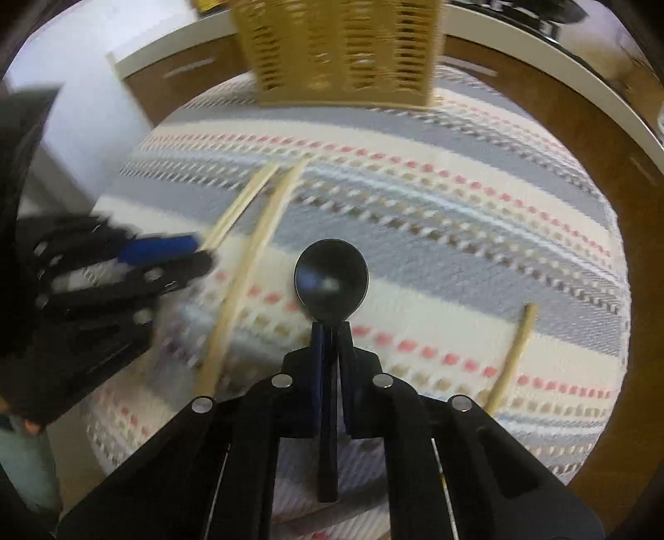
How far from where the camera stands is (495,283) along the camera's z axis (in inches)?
5.19

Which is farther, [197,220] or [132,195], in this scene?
[132,195]

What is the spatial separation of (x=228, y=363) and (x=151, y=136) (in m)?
0.327

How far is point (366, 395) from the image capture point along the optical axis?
7.5cm

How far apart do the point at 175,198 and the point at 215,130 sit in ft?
0.307

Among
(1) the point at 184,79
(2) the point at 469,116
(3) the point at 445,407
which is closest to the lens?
(3) the point at 445,407

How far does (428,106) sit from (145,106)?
652 mm

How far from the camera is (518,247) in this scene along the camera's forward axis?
13.9cm

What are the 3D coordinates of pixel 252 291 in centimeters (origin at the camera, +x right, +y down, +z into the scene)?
(-4.6, 1.2, 14.5)

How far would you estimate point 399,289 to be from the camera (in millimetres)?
138

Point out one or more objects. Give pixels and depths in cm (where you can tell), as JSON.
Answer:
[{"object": "basket", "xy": [340, 50]}, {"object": "black spoon", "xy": [330, 278], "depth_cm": 13.3}]

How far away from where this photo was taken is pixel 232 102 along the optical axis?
0.245 meters

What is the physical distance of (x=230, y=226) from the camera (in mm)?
166

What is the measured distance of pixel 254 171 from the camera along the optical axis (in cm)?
18.5

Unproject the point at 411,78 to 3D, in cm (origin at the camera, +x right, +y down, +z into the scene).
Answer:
(7.1, -16.9, 17.0)

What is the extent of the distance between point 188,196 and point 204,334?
0.393 ft

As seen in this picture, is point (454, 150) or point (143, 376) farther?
point (454, 150)

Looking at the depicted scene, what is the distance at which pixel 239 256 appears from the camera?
0.512 feet
